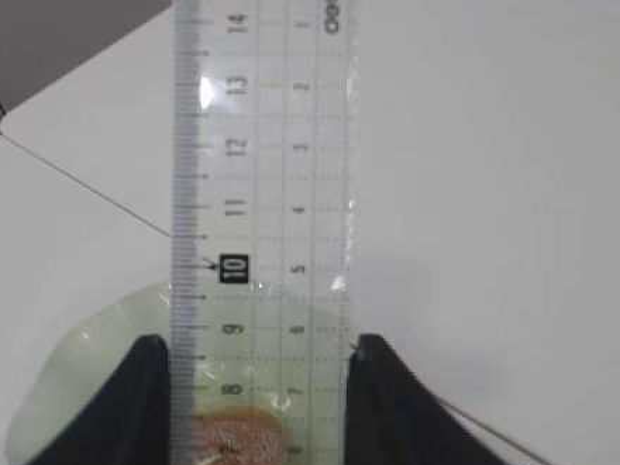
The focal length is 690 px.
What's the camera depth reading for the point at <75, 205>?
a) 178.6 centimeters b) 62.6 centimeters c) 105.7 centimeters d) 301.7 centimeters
b) 62.6 centimeters

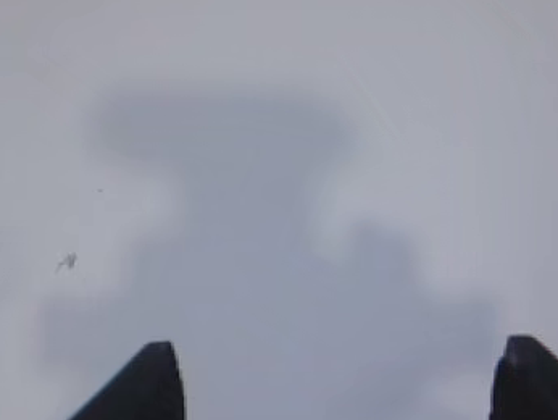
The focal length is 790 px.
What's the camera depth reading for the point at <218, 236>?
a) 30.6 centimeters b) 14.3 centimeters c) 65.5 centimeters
a) 30.6 centimeters

